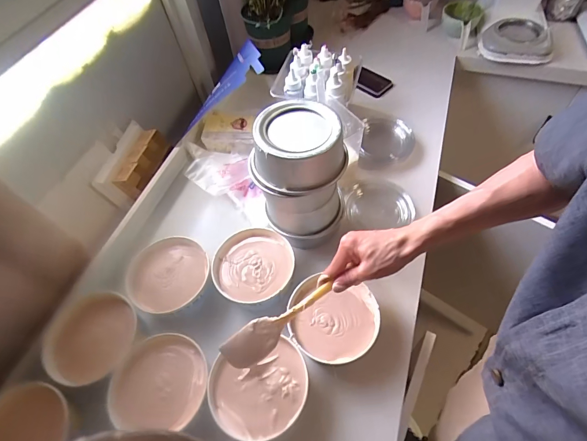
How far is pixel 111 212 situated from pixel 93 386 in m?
0.453

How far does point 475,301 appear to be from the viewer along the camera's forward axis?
141.1cm

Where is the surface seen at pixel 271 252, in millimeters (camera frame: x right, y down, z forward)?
(-45, 64, 707)

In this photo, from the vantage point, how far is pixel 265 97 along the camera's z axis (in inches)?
37.35

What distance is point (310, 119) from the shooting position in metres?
0.581

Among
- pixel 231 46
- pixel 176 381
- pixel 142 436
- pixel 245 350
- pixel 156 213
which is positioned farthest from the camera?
pixel 231 46

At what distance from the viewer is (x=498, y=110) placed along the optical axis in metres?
1.187

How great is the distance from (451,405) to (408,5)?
1208mm

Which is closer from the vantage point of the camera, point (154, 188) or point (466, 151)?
point (154, 188)

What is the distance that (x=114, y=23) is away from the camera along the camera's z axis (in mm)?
1046

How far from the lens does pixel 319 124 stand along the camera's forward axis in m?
0.583

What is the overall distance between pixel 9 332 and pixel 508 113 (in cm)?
151.8

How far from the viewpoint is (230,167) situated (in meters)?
0.887

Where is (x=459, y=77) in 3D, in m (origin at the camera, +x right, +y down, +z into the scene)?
(0.534, -0.458, 1.094)

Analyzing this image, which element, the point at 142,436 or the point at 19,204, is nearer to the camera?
the point at 142,436

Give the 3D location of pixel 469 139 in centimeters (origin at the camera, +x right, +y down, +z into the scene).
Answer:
(62.2, -28.6, 121.2)

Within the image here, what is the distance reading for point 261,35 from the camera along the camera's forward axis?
3.251 ft

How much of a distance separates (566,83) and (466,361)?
1.076 m

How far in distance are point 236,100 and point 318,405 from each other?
0.714m

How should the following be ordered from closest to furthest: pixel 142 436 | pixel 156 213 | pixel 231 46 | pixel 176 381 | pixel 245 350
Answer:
pixel 142 436 → pixel 245 350 → pixel 176 381 → pixel 156 213 → pixel 231 46

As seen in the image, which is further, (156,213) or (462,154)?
(462,154)

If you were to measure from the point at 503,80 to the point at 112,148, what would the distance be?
4.044 feet

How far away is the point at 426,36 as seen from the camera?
1.148 m
